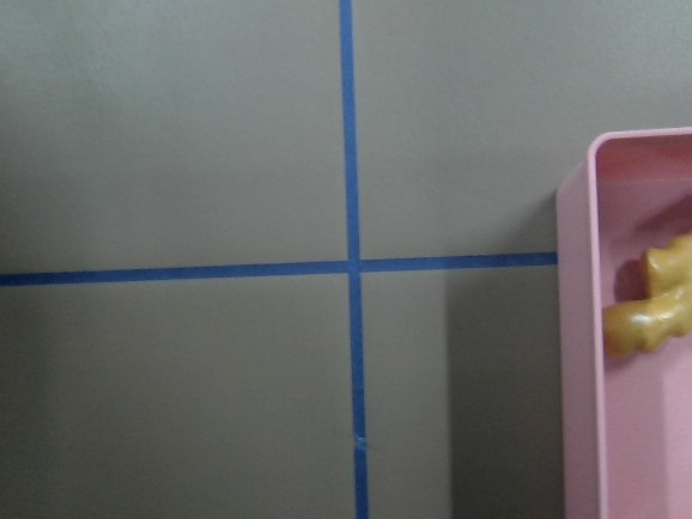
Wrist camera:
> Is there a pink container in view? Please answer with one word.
Yes
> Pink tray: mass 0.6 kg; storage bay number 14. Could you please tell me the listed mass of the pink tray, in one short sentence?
The pink tray's listed mass is 0.6 kg.
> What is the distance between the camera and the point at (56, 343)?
Roughly 44.9 centimetres from the viewpoint.
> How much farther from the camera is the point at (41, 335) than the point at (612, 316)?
Close to 7.1 centimetres.
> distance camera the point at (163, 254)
Approximately 44.4 centimetres.
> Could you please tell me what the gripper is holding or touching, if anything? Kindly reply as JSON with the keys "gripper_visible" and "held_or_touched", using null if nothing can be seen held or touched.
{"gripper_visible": false, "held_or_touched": null}
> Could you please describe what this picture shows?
A grey surface is marked with crossing blue lines, and a pink tray at the right holds a shiny, knobbly, yellowish-tan object that is partly out of view.
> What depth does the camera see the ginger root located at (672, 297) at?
37.6 centimetres.
